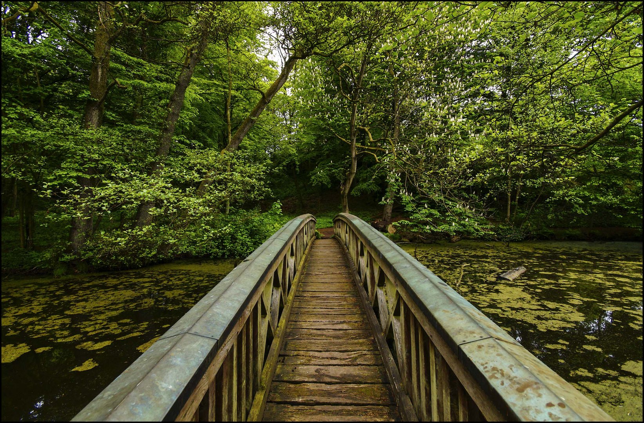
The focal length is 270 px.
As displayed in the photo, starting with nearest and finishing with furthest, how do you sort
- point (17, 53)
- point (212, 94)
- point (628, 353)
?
point (628, 353), point (17, 53), point (212, 94)

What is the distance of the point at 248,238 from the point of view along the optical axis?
10820mm

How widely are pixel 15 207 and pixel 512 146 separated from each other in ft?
68.8

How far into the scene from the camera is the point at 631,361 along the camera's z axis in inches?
143

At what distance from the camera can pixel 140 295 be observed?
21.6 feet

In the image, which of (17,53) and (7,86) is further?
(7,86)

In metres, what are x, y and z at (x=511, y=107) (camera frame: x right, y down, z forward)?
(2.54, -1.40, 3.61)

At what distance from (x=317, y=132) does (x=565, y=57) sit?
13.3 m

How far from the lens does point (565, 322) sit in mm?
4590

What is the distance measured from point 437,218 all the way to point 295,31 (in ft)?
33.4

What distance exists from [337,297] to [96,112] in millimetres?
8843

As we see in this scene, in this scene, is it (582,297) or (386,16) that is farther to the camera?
(386,16)

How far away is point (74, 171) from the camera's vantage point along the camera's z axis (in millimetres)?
6750

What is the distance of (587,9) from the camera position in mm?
2748

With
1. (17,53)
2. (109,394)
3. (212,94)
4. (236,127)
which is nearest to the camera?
(109,394)

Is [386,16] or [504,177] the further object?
[504,177]

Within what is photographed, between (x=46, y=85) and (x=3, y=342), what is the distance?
9.43 meters

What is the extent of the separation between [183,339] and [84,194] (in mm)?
8843

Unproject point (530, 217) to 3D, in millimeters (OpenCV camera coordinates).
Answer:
(9482, 275, 12234)

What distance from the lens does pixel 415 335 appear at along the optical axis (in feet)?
5.67

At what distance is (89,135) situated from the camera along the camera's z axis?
6.56 m

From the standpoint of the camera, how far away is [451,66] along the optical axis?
520 inches

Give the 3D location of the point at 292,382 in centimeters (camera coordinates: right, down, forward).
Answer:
(-23, 133, 210)
